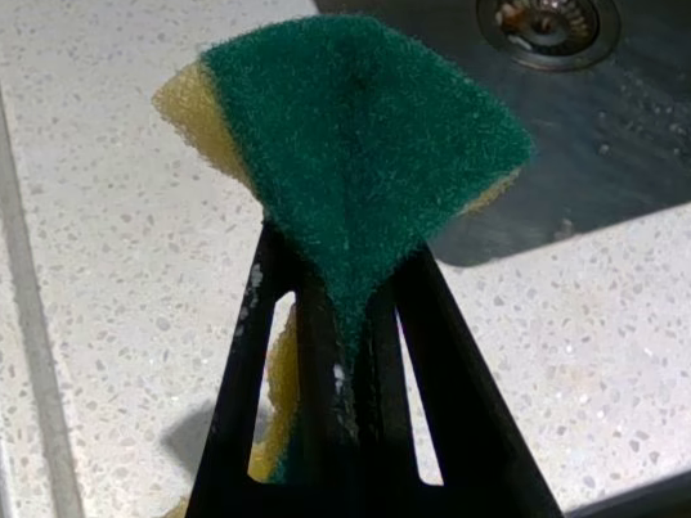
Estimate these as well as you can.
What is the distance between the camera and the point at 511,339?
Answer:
31.2 centimeters from the camera.
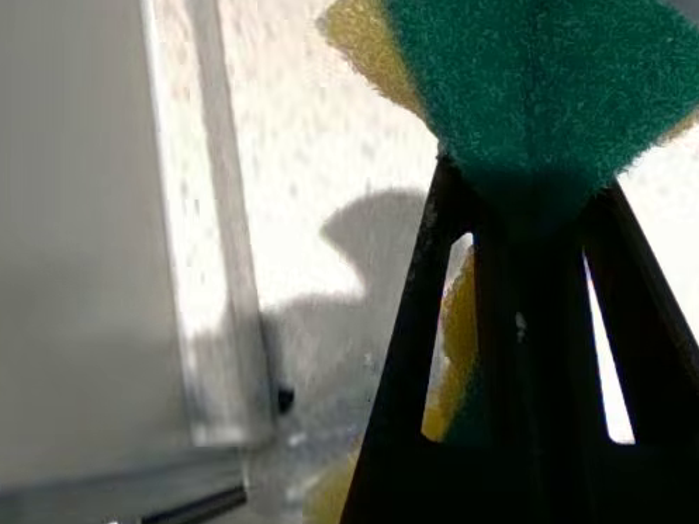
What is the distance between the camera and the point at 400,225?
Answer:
28.9 centimeters from the camera.
